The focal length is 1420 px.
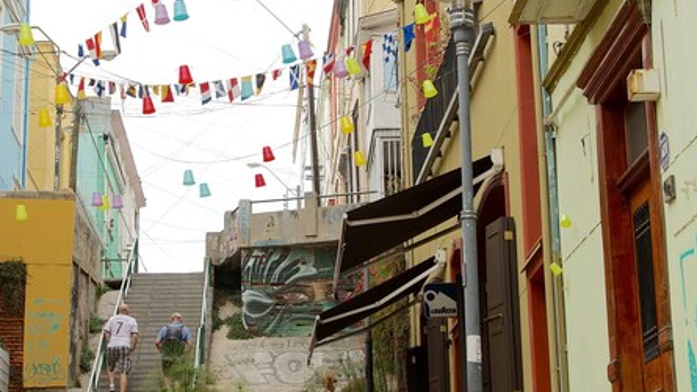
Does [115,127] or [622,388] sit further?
[115,127]

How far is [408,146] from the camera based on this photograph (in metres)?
21.6

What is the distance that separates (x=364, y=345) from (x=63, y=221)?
222 inches

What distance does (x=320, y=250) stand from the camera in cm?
3362

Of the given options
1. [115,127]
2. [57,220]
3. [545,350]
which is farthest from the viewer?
[115,127]

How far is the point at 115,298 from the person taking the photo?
31.4 metres

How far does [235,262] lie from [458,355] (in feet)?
57.7

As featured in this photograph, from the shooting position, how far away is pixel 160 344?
25435 millimetres

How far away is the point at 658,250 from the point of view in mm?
8714

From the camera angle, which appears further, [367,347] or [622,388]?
[367,347]

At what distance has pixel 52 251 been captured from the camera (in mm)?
24373

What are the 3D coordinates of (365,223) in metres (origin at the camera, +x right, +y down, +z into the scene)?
(0.17, 0.28, 14.40)

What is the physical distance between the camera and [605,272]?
9947mm

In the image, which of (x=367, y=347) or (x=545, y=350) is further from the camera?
(x=367, y=347)

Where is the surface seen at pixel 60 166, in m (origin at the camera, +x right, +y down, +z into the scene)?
(-9.04, -0.91, 44.24)

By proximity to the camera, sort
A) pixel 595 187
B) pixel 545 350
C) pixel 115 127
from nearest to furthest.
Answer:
pixel 595 187, pixel 545 350, pixel 115 127

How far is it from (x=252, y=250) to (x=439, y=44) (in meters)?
15.8

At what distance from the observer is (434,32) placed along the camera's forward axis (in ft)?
61.8

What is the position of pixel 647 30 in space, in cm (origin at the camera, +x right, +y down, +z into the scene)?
(181, -100, 872)

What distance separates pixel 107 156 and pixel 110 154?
35.8 inches

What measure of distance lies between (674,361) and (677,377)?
180 millimetres

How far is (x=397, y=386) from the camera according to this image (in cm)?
2121

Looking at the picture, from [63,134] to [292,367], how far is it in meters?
19.0
